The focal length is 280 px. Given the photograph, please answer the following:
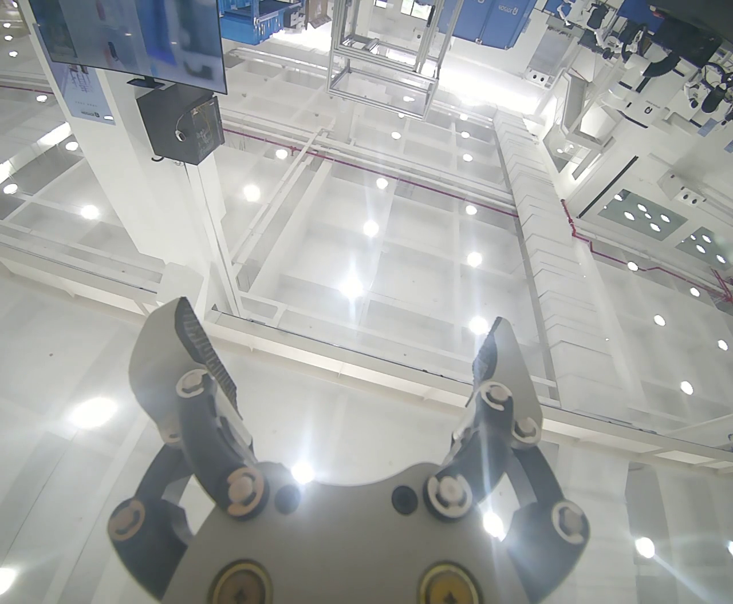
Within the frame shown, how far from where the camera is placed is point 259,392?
2.990 m

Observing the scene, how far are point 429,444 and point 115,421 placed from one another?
10.455ft

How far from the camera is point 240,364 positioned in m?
3.077

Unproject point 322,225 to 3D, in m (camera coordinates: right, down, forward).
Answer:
(-0.438, -1.187, 4.085)

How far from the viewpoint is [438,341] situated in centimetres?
333.6

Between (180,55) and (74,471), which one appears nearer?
(180,55)

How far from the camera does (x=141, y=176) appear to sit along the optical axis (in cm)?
141.3

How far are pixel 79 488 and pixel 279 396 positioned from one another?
1931 mm

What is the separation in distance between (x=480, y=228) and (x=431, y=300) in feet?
6.669

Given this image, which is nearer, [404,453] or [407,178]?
[404,453]

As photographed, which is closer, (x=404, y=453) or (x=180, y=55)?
(x=180, y=55)

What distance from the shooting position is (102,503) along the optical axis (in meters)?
2.092

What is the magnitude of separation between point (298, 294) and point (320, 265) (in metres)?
0.544

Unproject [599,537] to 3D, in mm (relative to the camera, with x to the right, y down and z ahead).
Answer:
(2229, 2095, 2191)

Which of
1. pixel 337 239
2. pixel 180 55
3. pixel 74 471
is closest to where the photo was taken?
pixel 180 55

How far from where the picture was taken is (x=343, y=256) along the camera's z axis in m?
3.868

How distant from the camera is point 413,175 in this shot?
4770 mm

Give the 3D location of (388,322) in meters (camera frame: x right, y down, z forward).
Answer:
(0.452, 0.212, 3.407)

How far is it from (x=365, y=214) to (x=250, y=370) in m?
2.778

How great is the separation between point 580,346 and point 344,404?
8.571 ft

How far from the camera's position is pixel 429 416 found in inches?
119.44

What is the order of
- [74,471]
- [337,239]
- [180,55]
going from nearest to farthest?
[180,55] → [74,471] → [337,239]

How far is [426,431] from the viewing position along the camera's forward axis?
2.968 m
